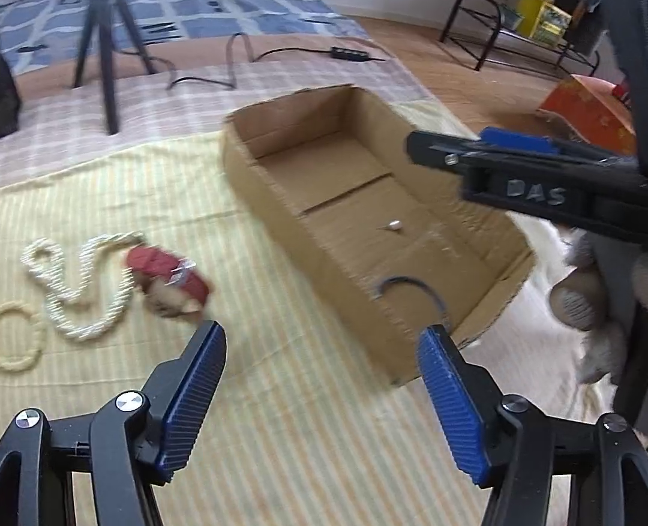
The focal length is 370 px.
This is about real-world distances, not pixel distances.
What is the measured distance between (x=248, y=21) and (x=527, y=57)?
2377 mm

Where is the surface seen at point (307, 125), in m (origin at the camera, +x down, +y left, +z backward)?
(-0.141, 0.017, -0.361)

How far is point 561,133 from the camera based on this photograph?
4.439 feet

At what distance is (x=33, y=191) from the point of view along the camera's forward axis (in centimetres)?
26.8

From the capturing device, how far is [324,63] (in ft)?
1.674

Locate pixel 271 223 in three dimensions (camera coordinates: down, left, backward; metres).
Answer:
(-0.031, 0.041, -0.287)

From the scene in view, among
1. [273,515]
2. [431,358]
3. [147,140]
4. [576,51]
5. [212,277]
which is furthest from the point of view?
[576,51]

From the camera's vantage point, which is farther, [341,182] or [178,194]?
[341,182]

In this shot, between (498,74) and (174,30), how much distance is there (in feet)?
5.724

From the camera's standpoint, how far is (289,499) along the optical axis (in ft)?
0.656

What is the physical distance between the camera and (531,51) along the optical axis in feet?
6.799

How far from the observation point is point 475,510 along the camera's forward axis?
0.214m

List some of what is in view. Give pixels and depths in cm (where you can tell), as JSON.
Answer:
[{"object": "pearl earring", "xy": [394, 224], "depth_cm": 34.0}, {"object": "pearl bracelet", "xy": [12, 342]}, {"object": "red-strap watch", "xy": [165, 269], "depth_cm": 21.0}, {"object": "open cardboard box", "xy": [257, 168], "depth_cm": 25.6}, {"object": "pearl necklace", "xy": [84, 293]}, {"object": "dark bangle", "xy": [408, 285]}]

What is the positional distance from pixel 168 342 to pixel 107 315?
49 mm

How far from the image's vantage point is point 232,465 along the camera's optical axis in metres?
0.204

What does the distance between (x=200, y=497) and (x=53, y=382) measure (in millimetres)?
125

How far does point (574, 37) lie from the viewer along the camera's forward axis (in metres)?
1.624

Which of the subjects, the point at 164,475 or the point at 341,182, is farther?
the point at 341,182
